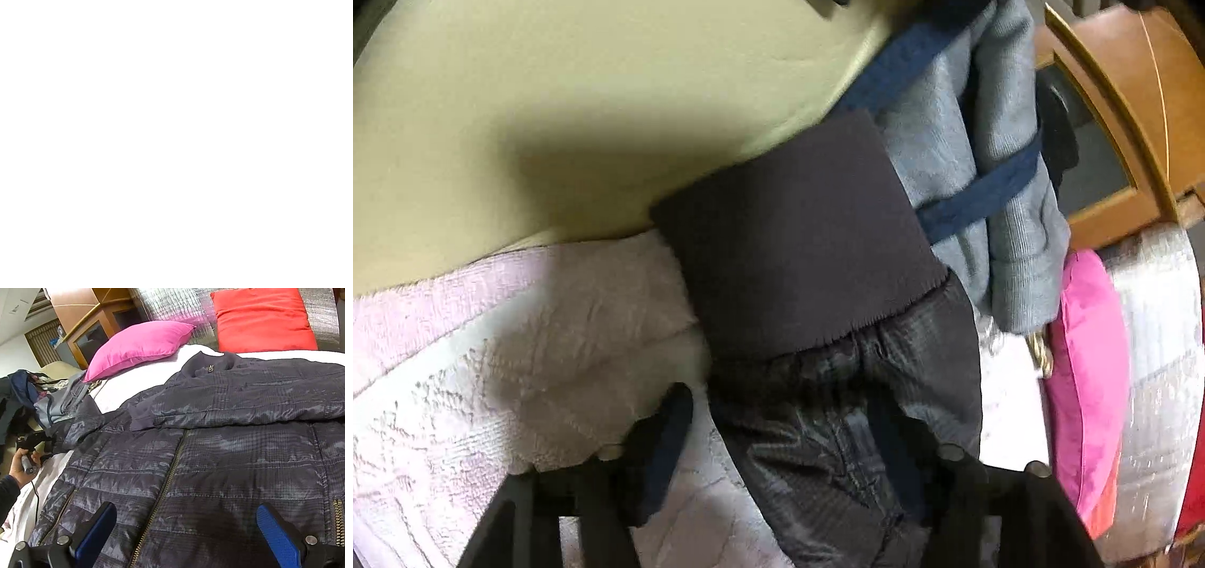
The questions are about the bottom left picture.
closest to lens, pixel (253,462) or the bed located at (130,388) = Pixel (253,462)
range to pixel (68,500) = 227 mm
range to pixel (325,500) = 88 mm
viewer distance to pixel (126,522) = 157 mm
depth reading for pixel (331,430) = 132 mm
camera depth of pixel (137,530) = 144 mm
